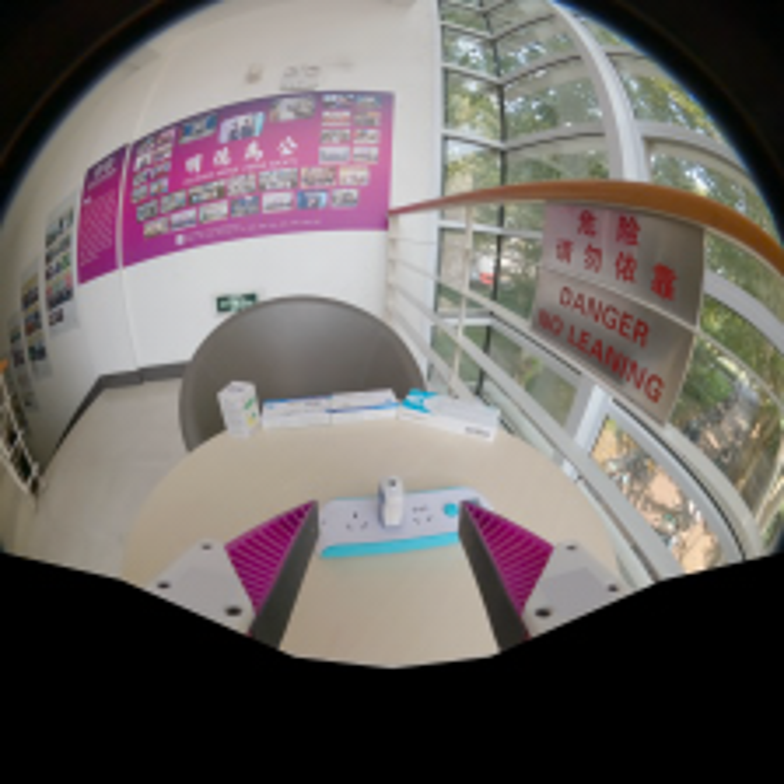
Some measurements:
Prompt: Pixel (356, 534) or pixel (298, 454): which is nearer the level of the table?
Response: pixel (298, 454)

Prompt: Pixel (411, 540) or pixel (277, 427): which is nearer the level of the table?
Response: pixel (277, 427)

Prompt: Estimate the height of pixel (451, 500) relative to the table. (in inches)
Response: 1.2 in

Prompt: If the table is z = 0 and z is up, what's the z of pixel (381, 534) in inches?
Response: 1.2 in

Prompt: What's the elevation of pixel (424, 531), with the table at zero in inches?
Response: 1.2 in

